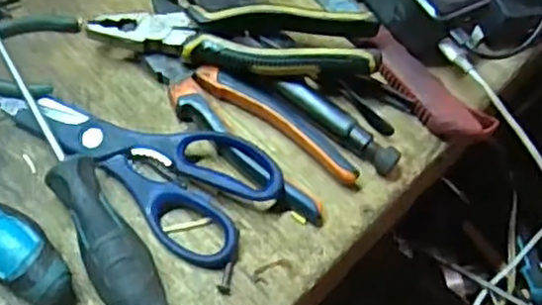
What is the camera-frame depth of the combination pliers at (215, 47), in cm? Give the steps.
Edges: (93, 18), (372, 73)
Real span parallel to the image plane ≈ 20.1 cm
Apparent span = √((372 - 93)² + (73 - 18)²) = 284 px
Focal length ≈ 640 px
Depth = focal length × real span / apparent span = 640 × 20.1 / 284 = 45.3 cm
